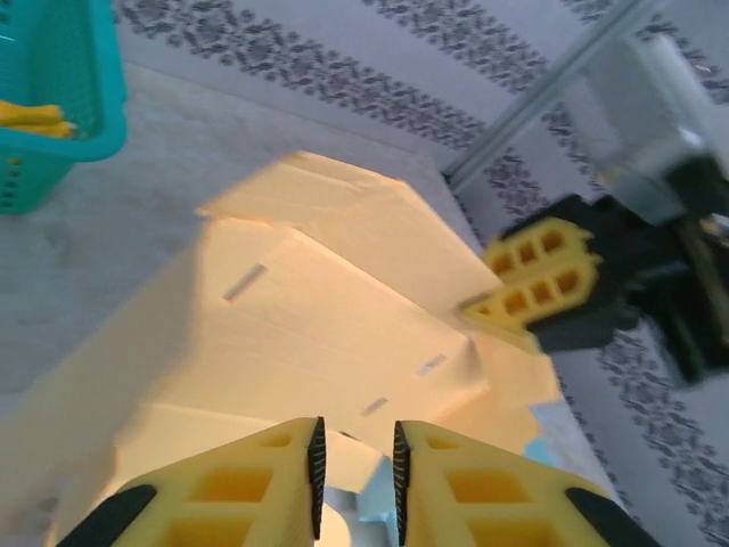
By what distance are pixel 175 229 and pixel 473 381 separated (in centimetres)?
27.8

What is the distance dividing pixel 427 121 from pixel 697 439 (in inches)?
23.09

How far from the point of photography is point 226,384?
19.7cm

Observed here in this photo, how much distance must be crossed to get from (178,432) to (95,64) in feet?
0.84

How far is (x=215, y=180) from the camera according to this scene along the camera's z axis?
0.45 m

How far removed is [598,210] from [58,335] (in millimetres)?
318

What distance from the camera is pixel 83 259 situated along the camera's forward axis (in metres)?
0.33

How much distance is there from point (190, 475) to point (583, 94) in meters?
0.14

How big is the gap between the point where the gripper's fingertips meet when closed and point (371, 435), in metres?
0.20

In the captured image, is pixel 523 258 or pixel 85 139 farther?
pixel 85 139

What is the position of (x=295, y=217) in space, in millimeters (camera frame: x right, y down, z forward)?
(-18, -18, 133)

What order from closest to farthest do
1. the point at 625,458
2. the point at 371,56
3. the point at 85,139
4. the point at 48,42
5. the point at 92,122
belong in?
the point at 85,139 → the point at 92,122 → the point at 48,42 → the point at 371,56 → the point at 625,458

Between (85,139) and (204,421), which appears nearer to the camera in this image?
(204,421)

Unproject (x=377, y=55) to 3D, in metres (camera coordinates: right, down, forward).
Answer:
(0.027, -0.288, 0.579)

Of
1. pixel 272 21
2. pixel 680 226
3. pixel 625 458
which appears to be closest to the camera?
pixel 680 226

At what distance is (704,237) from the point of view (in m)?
0.16

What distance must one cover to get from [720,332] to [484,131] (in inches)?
27.89

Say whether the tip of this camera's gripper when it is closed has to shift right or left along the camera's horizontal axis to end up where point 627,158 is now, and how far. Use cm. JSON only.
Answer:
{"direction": "right", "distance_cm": 6.9}

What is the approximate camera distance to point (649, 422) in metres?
0.62

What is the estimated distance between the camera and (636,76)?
0.12 metres

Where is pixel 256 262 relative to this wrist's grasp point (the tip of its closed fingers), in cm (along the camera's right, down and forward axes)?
(-3.4, -3.9, 5.4)

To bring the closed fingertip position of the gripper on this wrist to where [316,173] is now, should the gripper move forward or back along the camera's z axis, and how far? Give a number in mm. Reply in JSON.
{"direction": "forward", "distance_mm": 24}

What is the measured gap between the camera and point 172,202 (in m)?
0.41

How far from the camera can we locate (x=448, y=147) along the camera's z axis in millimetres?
805

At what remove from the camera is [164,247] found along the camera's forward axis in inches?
14.72

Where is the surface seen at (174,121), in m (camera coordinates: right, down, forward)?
(-0.190, -0.163, 0.465)
